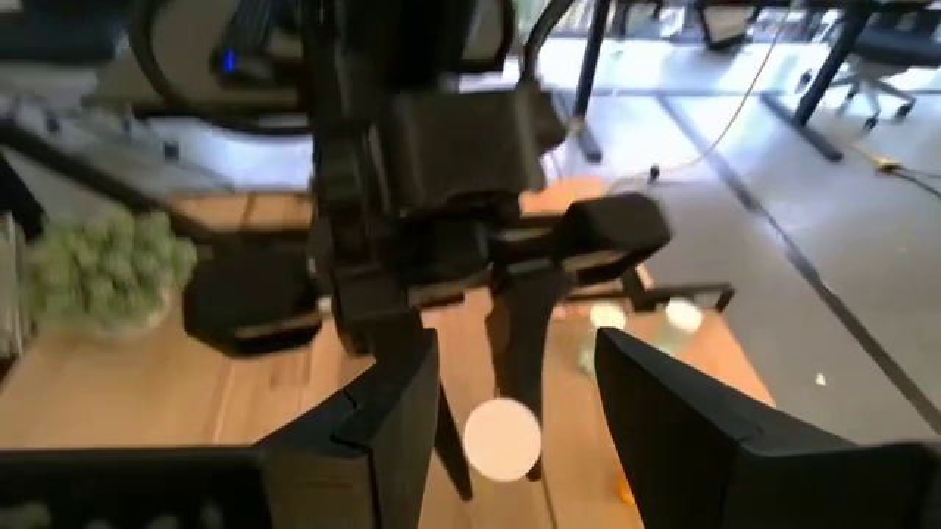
the white cap near [684, 315] z distance from camera = 35.3 centimeters
the white cap near [684, 315] horizontal side vs hand = Right
